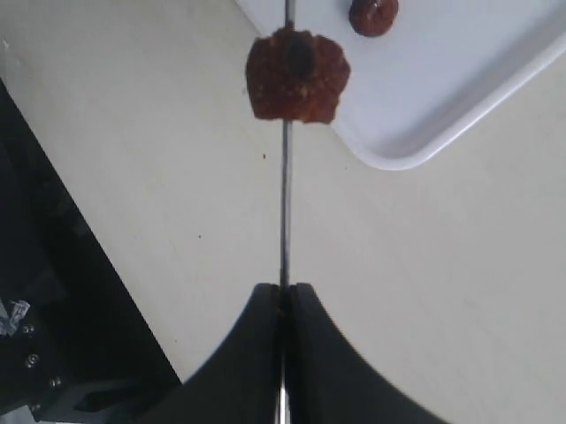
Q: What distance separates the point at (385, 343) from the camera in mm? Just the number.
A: 253
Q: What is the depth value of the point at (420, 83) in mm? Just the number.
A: 235
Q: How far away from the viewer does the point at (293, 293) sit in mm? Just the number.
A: 109
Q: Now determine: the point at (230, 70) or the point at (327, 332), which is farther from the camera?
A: point at (230, 70)
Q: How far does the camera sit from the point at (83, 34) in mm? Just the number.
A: 371
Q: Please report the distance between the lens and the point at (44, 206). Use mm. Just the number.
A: 499
